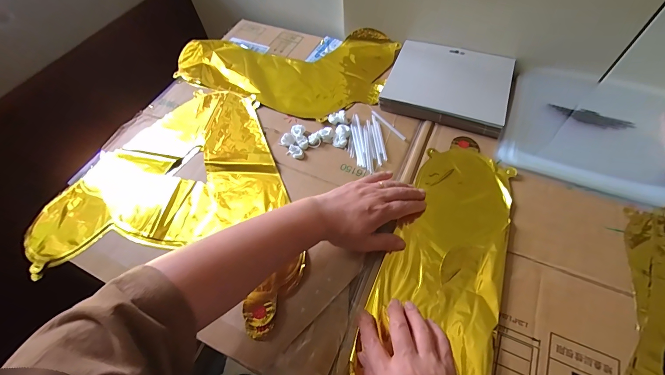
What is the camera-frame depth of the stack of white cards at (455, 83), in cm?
50.6
